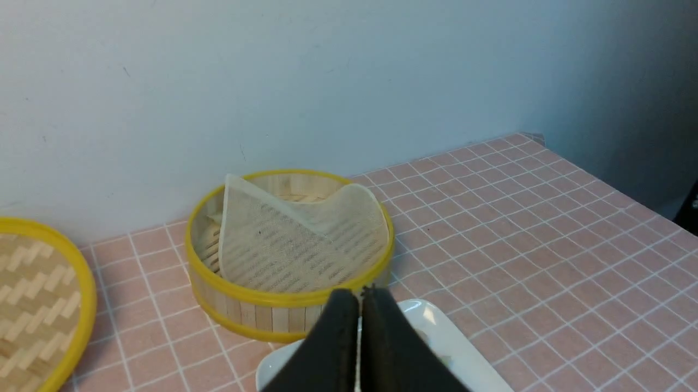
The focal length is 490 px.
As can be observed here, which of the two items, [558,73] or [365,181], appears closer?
[365,181]

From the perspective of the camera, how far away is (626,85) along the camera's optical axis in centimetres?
109.4

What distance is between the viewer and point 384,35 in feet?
2.300

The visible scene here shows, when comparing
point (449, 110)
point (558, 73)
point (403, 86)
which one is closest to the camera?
point (403, 86)

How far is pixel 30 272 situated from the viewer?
1.789 feet

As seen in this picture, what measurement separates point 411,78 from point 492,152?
28.0cm

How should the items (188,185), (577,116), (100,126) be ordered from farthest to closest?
1. (577,116)
2. (188,185)
3. (100,126)

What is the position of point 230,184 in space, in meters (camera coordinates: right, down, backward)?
(-0.162, -0.024, -0.663)

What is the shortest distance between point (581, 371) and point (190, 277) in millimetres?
478

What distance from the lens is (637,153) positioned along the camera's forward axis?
130.5 cm

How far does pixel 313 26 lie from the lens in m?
0.639

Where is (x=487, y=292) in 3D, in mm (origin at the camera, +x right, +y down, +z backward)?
(180, 118, -648)

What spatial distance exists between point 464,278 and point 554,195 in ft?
0.978

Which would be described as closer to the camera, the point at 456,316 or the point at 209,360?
the point at 209,360

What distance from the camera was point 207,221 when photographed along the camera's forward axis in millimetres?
637

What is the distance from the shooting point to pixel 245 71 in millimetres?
628

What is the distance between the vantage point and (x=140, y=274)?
24.61 inches

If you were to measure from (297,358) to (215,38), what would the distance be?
56.9cm

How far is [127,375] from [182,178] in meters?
0.268

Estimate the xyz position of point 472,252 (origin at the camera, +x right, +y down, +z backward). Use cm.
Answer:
(17.5, 7.3, -71.0)

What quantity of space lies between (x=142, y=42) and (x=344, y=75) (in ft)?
0.898

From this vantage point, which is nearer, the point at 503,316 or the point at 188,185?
the point at 503,316

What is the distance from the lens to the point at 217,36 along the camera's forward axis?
58.5cm
